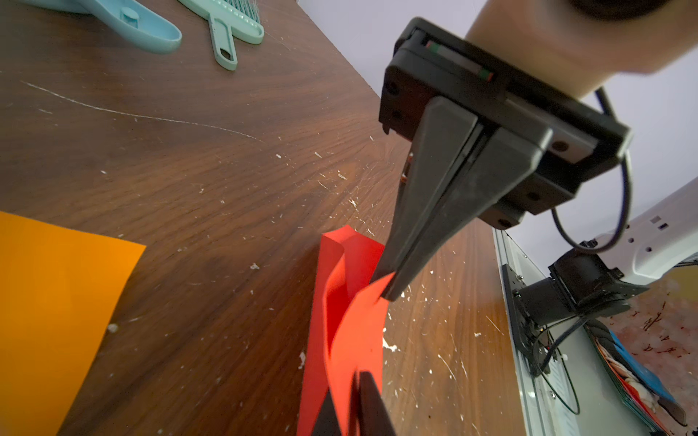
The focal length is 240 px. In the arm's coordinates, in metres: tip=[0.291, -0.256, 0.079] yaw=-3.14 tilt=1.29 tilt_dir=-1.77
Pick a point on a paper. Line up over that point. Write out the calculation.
Paper: at (66, 270)
Going straight down, the gripper lands at: (284, 406)
Gap right in the picture ≈ -0.113 m
Gap up in the picture ≈ 0.036 m
Picture right, in the arm's axes = (cos(yaw), sin(yaw)) = (cos(-3.14), sin(-3.14)) = (-1.000, -0.002)
Picture up, in the arm's axes = (-sin(yaw), cos(yaw)) = (0.002, -1.000)
Move = gap right × picture right + gap up × picture up = -0.113 × (-1.000, -0.002) + 0.036 × (0.002, -1.000) = (0.113, -0.036) m
Goal = tip + move = (0.291, -0.256) + (0.113, -0.036) = (0.404, -0.292) m
Distance to move = √(0.113² + (-0.036)²) = 0.119 m
Lined up already (within 0.02 m)? 0.119 ≥ 0.02, so no
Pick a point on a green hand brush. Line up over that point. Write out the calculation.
Green hand brush: at (231, 15)
Going straight down, the gripper lands at: (284, 406)
Gap right in the picture ≈ -0.152 m
Gap up in the picture ≈ 0.365 m
Picture right, in the arm's axes = (cos(yaw), sin(yaw)) = (cos(-3.14), sin(-3.14)) = (-1.000, -0.002)
Picture up, in the arm's axes = (-sin(yaw), cos(yaw)) = (0.002, -1.000)
Move = gap right × picture right + gap up × picture up = -0.152 × (-1.000, -0.002) + 0.365 × (0.002, -1.000) = (0.153, -0.365) m
Goal = tip + move = (0.291, -0.256) + (0.153, -0.365) = (0.444, -0.621) m
Distance to move = √(0.153² + (-0.365)²) = 0.396 m
Lined up already (within 0.02 m)? 0.396 ≥ 0.02, so no
